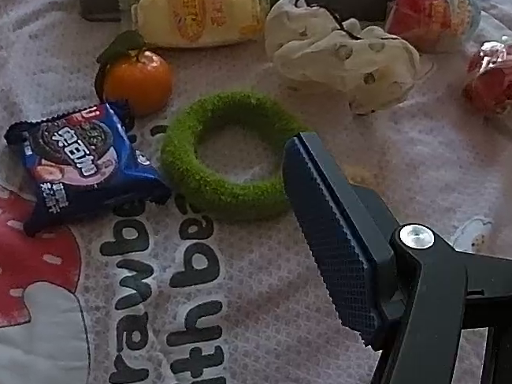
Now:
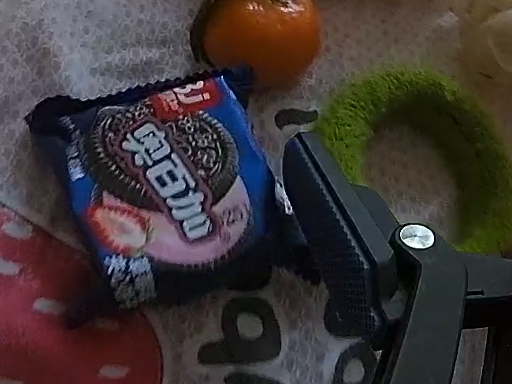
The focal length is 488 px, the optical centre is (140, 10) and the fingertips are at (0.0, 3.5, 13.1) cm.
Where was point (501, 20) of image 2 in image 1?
[283, 49]
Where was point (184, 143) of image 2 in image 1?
[84, 134]
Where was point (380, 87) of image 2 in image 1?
[207, 102]
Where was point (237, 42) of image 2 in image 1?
[119, 88]
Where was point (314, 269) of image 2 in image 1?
[166, 200]
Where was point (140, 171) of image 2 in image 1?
[61, 148]
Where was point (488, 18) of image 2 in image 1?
[278, 51]
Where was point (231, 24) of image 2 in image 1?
[114, 78]
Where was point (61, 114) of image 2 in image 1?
[22, 130]
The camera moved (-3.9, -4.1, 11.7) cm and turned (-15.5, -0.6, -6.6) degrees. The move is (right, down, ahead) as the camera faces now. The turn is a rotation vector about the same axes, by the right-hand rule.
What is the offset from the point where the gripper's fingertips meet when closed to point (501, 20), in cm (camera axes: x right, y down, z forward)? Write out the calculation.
In image 1: (283, 49)
Lens distortion: too large to triangulate
Estimated depth ≈ 12.7 cm
Right of the camera ≈ 11.8 cm
Down from the camera ≈ 0.3 cm
Offset = (right, down, depth) − fingertips = (11.8, 0.3, 12.7) − (0.0, 3.5, 13.1) = (11.8, -3.2, -0.4) cm
If I closed now, would that point be between the fingertips? no
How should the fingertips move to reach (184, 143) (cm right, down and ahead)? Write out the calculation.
In image 1: (84, 134)
Lens distortion: small
With the camera's turn undone = (84, 134) rotated by (15.5, 0.6, 6.6) degrees = (85, -7)
Disparity in y = -7 − 143 = -150 px
Pixels from centre = -7 − 10 = -17 px
Depth = (focal length × move down − pixels from centre × move ahead) / disparity = (488 × (-4.1) − (-17) × 11.7) / (-150) = (-2000.8 − (-198.9)) / (-150) = -1801.9 / (-150) = 12.0 cm
Right of the camera = (x − centre x) × depth / focal length = (184 − 140) × 12.0 / 488 = 1.1 cm
Down from the camera = (y − centre y) × depth / focal length = (143 − 10) × 12.0 / 488 = 3.3 cm
Offset = (right, down, depth) − fingertips = (1.1, 3.3, 12.0) − (0.0, 3.5, 13.1) = (1.1, -0.2, -1.1) cm
If I closed now, would that point be between the fingertips? yes
